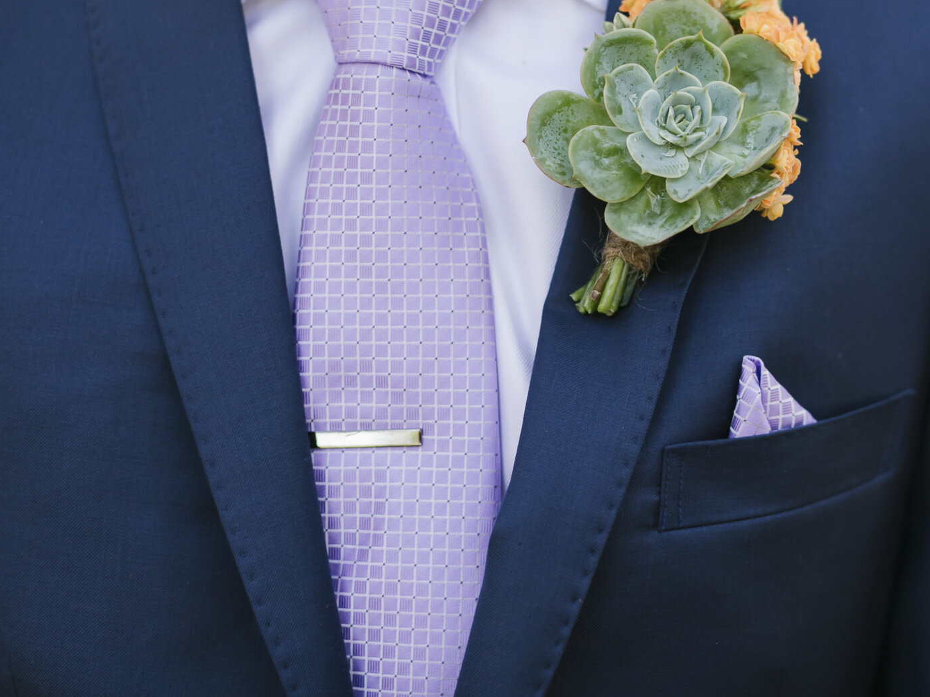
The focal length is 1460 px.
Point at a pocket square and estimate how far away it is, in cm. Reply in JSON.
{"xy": [764, 403], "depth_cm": 57.6}
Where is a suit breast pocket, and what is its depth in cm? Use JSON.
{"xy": [779, 467], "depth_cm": 58.1}
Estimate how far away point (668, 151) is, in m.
0.527
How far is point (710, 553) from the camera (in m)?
0.575
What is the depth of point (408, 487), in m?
0.552
